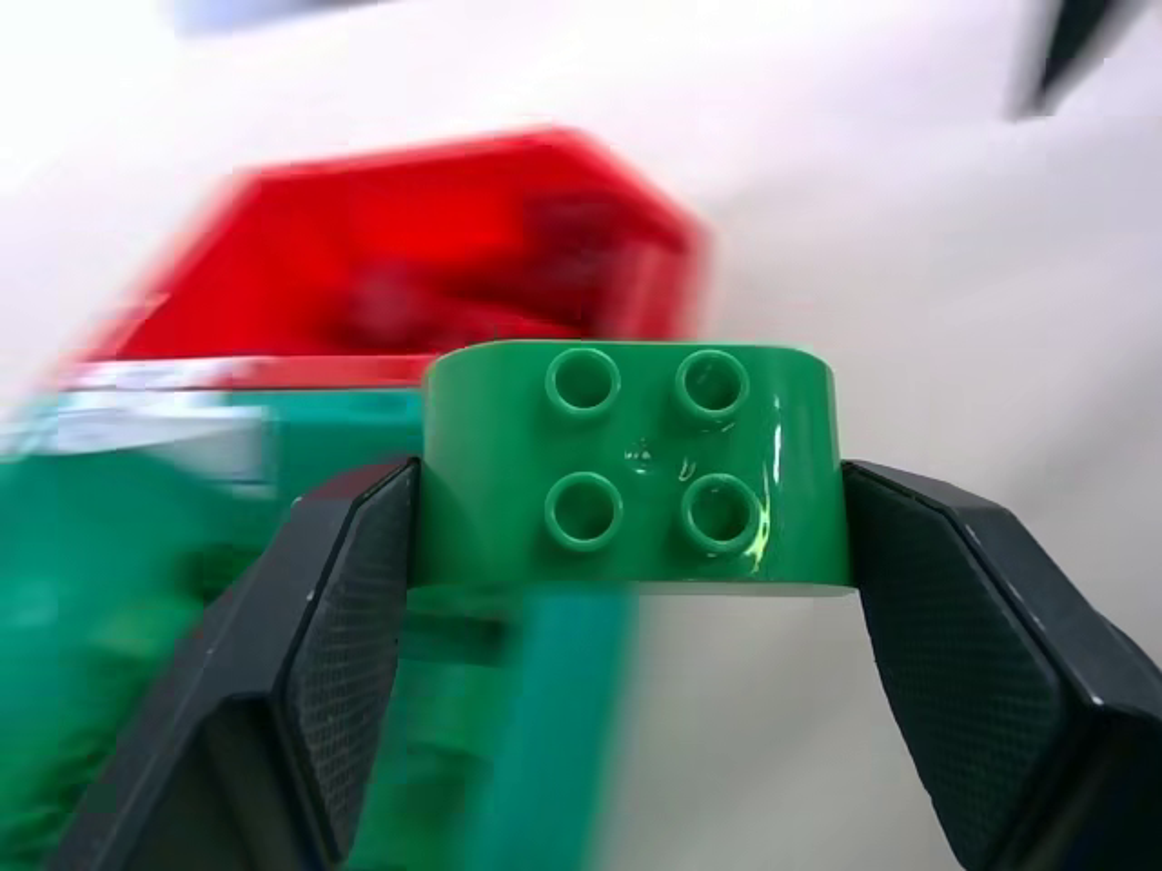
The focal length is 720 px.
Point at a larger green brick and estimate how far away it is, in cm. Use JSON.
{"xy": [638, 467], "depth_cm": 9.1}
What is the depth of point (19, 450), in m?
0.194
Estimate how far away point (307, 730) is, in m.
0.060
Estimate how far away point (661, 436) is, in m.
0.091
